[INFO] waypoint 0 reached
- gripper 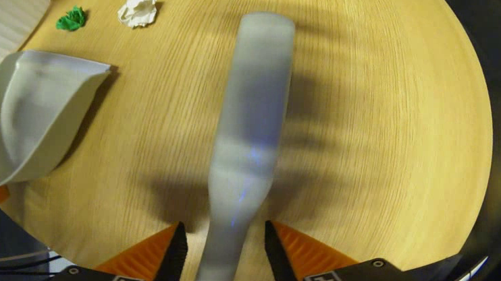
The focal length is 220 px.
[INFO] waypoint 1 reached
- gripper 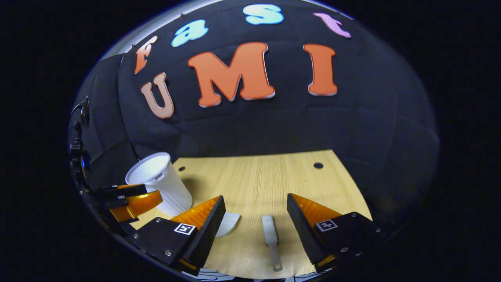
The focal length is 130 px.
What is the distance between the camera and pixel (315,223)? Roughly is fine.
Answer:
about 0.06 m
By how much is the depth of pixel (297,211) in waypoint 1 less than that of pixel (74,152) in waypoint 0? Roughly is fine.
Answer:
0.06 m
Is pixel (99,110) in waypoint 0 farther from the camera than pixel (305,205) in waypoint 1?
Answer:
yep
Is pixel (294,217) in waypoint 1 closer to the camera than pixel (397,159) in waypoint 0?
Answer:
yep
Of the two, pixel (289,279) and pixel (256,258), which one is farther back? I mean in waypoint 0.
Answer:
pixel (256,258)
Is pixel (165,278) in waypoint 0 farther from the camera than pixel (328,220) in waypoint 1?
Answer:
yep
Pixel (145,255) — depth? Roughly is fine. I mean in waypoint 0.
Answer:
about 0.09 m
